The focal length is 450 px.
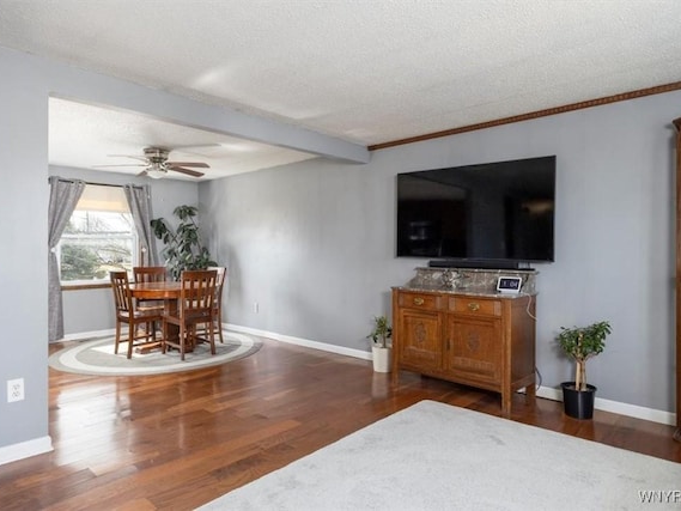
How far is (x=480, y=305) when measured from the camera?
11.6 ft

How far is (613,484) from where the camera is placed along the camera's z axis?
2329 mm

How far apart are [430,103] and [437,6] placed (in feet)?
4.81

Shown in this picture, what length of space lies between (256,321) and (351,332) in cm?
174

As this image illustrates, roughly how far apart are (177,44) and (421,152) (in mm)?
2723

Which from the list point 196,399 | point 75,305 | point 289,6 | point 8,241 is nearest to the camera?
point 289,6

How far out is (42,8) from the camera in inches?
83.6

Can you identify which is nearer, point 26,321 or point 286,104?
point 26,321

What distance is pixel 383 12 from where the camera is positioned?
7.21 ft

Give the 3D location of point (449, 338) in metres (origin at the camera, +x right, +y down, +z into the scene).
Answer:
(0.89, 0.67, 3.72)

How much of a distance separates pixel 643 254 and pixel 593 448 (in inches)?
57.1

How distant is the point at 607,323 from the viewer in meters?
3.40

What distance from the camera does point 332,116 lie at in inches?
154

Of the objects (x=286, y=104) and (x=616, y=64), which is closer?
(x=616, y=64)

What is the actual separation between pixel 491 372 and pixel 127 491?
8.40 feet

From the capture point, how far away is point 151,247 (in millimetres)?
6592

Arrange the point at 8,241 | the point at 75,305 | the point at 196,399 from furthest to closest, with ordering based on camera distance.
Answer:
the point at 75,305, the point at 196,399, the point at 8,241

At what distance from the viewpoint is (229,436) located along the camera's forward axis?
2.89 meters

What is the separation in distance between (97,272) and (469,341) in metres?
5.24

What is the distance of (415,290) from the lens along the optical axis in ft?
13.0

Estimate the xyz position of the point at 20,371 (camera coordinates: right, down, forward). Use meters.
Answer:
(-1.85, 0.67, 2.55)

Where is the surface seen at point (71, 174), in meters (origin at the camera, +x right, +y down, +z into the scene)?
(-3.60, -1.09, 5.92)

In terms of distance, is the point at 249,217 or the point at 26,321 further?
the point at 249,217
